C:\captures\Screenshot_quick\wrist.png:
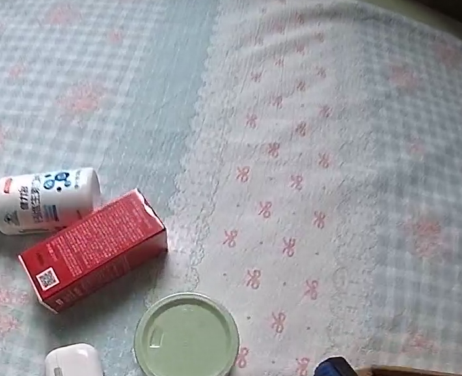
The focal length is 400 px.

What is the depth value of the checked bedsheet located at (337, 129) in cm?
about 39.3 centimetres

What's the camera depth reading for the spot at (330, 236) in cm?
about 33.5 centimetres

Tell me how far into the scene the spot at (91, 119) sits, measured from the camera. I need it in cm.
about 37.0 centimetres

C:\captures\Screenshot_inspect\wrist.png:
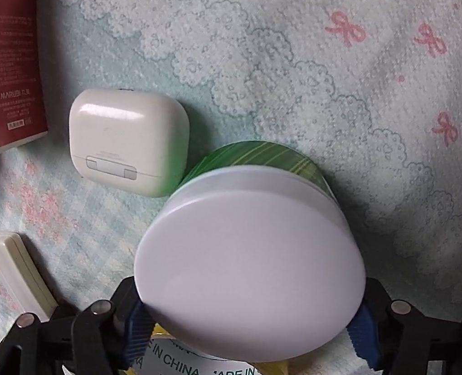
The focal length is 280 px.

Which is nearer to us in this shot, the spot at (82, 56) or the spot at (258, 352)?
the spot at (258, 352)

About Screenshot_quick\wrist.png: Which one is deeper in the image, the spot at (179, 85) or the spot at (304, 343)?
the spot at (179, 85)

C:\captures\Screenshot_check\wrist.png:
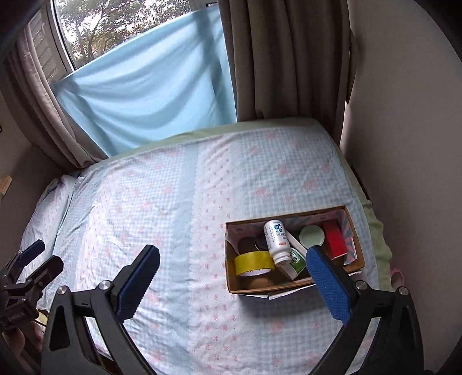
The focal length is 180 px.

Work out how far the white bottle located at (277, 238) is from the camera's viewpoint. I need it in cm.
about 38.5 centimetres

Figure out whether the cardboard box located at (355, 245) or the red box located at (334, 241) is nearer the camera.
the cardboard box

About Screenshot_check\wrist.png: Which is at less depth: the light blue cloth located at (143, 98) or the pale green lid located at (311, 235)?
the pale green lid

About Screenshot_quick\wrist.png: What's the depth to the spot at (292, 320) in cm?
about 29.7 centimetres

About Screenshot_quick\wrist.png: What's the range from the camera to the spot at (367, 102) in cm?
about 41.9 centimetres

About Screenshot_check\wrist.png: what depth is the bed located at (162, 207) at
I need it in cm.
about 63.0 centimetres

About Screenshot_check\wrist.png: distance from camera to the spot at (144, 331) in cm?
about 37.6 centimetres

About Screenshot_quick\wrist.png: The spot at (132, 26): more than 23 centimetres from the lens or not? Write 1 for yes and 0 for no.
1

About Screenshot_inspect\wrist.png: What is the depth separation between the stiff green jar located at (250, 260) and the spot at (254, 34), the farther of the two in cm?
about 2.7 centimetres

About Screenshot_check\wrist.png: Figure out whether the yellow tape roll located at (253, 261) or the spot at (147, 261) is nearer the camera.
the spot at (147, 261)

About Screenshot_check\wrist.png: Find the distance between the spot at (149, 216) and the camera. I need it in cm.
about 61.8 centimetres

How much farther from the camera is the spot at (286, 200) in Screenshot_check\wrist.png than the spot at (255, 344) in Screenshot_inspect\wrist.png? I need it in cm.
46.4 centimetres

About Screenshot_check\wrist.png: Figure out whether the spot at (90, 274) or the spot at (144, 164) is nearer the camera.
the spot at (90, 274)

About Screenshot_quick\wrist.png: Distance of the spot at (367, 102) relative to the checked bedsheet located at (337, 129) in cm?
about 6.4 centimetres

